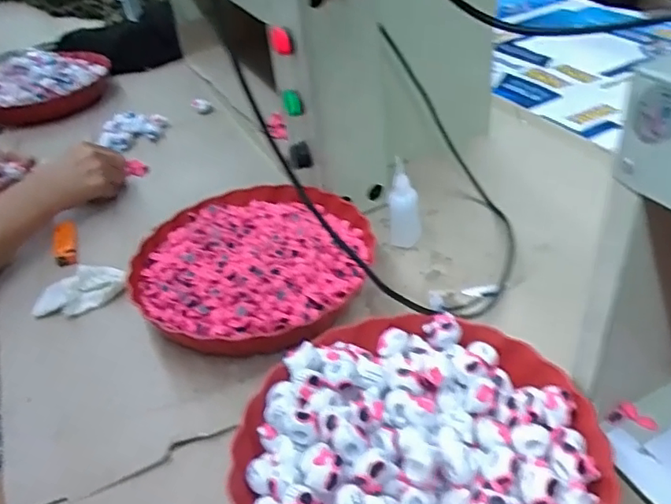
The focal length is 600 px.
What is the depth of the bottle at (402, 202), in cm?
65.3
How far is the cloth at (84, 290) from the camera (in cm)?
64.3
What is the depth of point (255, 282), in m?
0.598
